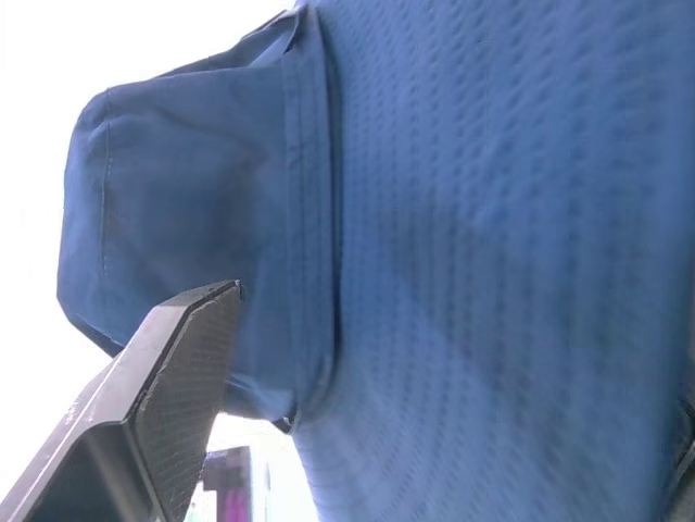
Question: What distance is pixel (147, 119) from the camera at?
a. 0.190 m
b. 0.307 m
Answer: a

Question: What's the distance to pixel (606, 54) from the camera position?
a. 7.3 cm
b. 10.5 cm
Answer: a

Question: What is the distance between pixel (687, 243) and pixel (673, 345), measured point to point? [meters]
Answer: 0.016 m

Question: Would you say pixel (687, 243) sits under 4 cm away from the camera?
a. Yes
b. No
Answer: b

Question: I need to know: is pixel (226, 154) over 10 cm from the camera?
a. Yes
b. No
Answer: a

